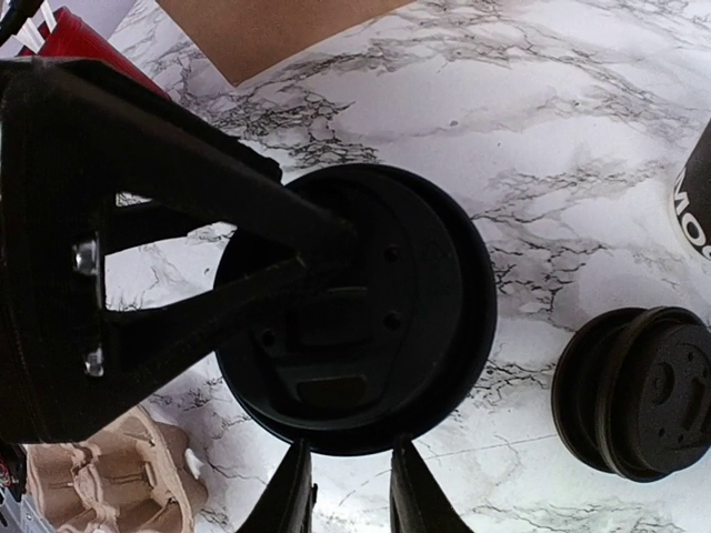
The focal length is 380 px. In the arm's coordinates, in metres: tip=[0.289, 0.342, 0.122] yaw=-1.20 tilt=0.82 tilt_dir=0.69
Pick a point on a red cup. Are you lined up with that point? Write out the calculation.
Red cup: at (72, 39)
Spot straight below the gripper: (350, 457)
Gap right in the image: about -0.221 m
Gap up in the image: about 0.260 m
Image right, in the arm's axes = (cos(yaw), sin(yaw)) = (cos(-1.20), sin(-1.20)) = (0.362, -0.932)
Image up, in the arm's axes = (-sin(yaw), cos(yaw)) = (0.932, 0.362)
Move = gap right * image right + gap up * image up = -0.221 * (0.362, -0.932) + 0.260 * (0.932, 0.362) = (0.162, 0.300) m
Target = tip + move = (0.289, 0.342) + (0.162, 0.300) = (0.451, 0.642) m
Distance to move = sqrt(0.162^2 + 0.300^2) = 0.341 m
Lined up (within 0.02 m)? 0.341 >= 0.02, so no
